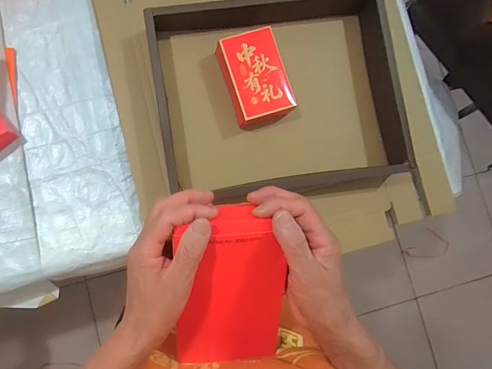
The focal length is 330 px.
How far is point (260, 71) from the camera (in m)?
0.577
